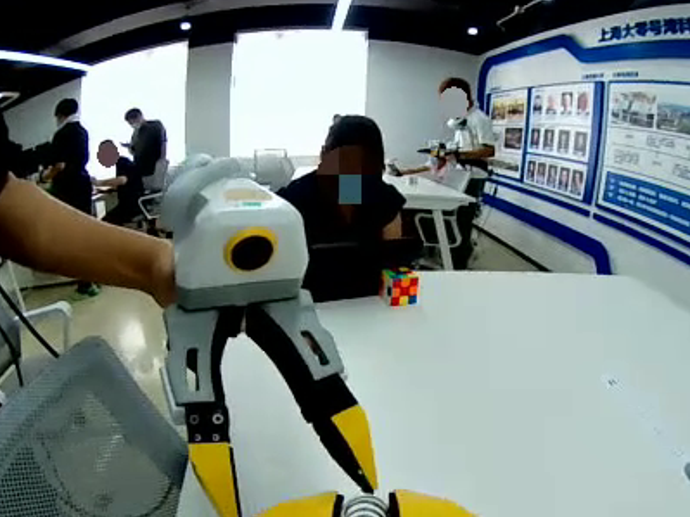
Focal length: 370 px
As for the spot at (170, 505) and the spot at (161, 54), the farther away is the spot at (161, 54).
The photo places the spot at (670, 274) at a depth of 5.4 feet.
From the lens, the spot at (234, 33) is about 13.2 feet away.
